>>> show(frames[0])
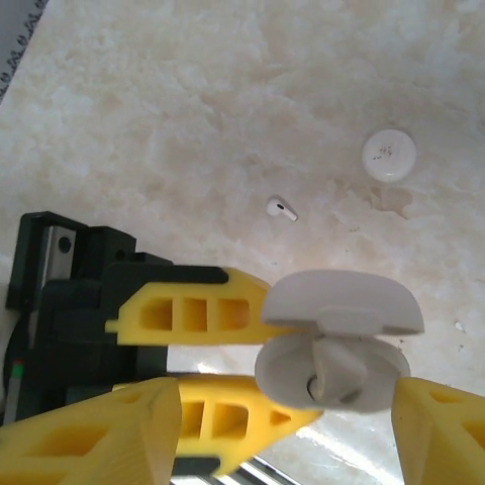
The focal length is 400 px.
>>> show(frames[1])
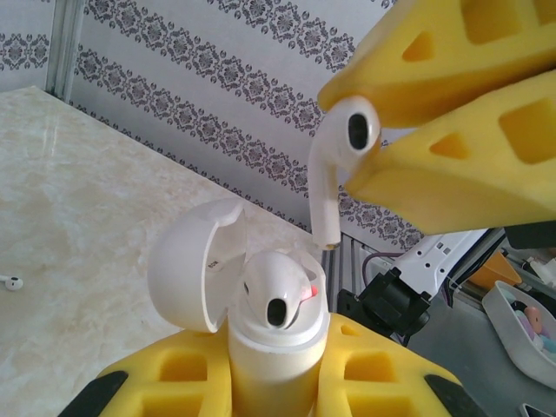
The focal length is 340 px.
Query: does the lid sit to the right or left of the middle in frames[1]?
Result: Left.
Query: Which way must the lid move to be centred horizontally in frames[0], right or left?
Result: Left.
